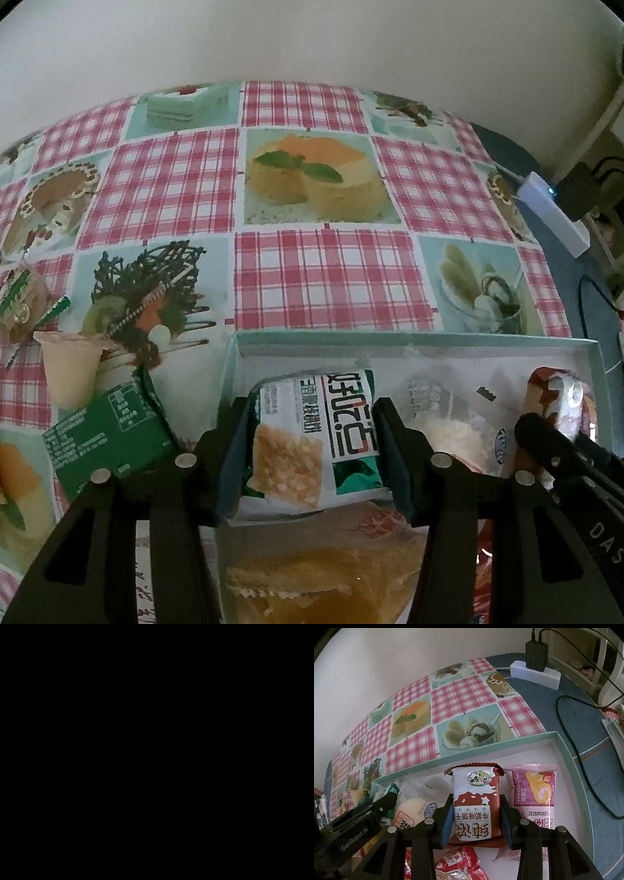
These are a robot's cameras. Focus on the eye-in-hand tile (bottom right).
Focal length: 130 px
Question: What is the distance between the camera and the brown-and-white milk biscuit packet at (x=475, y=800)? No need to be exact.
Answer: Looks like 10 centimeters.

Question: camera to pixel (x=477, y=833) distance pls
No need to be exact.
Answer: Approximately 9 centimeters.

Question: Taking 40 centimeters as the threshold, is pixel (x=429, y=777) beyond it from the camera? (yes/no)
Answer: No

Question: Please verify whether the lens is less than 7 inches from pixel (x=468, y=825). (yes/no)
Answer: Yes

